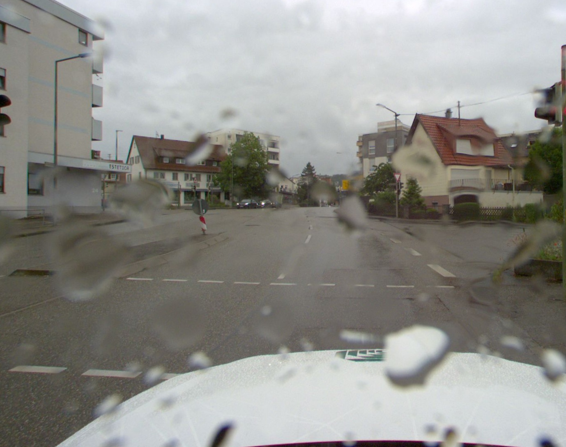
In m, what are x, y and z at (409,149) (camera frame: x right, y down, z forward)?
(12.03, -6.90, 35.63)

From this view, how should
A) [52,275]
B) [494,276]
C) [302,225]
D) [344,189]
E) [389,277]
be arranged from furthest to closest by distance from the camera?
[344,189], [302,225], [52,275], [389,277], [494,276]

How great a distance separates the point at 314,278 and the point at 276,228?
42.9 ft

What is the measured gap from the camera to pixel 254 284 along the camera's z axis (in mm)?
7494

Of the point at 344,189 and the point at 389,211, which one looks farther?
the point at 344,189

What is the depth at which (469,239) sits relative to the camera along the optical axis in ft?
45.1

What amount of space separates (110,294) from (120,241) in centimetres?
880

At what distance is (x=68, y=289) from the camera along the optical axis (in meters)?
7.45

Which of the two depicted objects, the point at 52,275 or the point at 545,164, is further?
the point at 545,164

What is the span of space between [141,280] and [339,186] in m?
43.8

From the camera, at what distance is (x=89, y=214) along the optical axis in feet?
110

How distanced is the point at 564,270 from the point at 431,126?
1212 inches

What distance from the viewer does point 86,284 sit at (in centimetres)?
783

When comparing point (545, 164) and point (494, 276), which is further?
point (545, 164)

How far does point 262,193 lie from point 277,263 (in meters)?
68.1

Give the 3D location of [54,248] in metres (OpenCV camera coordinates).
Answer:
(-6.71, 0.69, 13.87)

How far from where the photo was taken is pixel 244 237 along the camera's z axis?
15597 mm

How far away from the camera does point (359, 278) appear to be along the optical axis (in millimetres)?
7650

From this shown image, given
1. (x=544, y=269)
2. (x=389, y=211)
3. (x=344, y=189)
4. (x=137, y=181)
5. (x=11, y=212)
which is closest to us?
(x=544, y=269)

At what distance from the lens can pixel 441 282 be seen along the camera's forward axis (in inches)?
272

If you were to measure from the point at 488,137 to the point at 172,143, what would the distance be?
63.5 meters

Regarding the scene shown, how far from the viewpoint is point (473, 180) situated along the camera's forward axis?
101 feet

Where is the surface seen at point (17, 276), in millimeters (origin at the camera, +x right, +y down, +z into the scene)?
(-4821, 946, 8712)
